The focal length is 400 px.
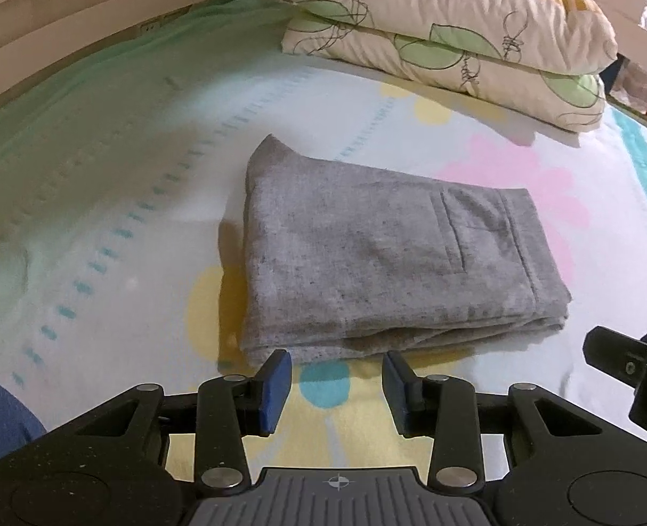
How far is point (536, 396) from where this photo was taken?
8.6 centimetres

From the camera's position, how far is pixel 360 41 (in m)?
0.640

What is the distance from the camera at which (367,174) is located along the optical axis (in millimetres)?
387

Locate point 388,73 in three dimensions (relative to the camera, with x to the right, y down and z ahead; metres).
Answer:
(0.113, -0.346, 0.661)

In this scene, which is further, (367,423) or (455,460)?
(367,423)

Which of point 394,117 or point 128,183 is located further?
point 394,117

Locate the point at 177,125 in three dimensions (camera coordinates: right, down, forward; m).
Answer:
(-0.191, -0.179, 0.471)

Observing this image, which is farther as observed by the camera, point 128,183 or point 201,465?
point 128,183

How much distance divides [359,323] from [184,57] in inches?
25.06

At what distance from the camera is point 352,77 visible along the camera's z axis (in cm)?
63.1

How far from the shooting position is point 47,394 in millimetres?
224

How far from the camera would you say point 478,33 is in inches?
21.14

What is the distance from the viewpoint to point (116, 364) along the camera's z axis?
0.251 metres

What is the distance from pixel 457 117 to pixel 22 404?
64.4 cm

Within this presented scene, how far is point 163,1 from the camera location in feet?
2.274

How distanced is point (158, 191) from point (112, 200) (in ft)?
0.167

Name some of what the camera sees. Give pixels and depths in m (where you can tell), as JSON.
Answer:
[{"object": "bed sheet", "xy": [75, 212], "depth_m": 0.347}, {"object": "white slatted rail", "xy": [49, 20]}]

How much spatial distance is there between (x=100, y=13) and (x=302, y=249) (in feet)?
2.213
